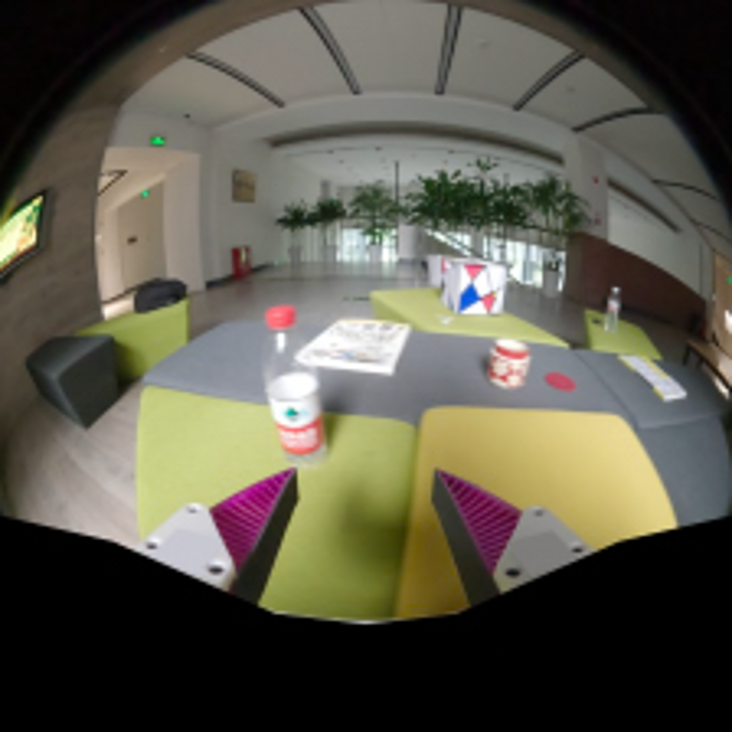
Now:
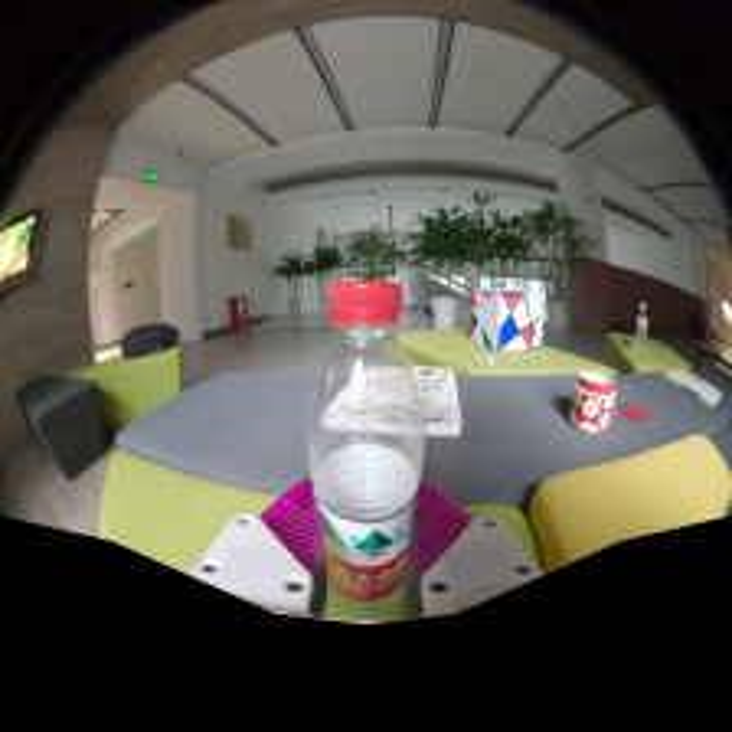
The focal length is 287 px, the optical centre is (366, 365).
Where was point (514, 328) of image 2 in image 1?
[475, 295]
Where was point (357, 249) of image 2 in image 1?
[360, 203]
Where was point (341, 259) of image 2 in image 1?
[344, 212]
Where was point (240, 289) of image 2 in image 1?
[243, 239]
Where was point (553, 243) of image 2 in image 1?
[553, 215]
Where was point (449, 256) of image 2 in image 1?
[446, 217]
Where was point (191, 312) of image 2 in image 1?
[194, 263]
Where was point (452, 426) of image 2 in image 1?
[387, 367]
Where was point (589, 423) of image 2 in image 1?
[499, 379]
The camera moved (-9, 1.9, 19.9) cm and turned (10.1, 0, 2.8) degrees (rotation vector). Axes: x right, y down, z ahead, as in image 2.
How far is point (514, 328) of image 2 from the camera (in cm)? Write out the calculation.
Match in image 1: (475, 295)
Lens distortion: too large to triangulate
Estimated depth: about 88.5 cm
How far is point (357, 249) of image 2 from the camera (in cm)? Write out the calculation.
Match in image 1: (360, 203)
Lens distortion: too large to triangulate
Estimated depth: about 589.9 cm
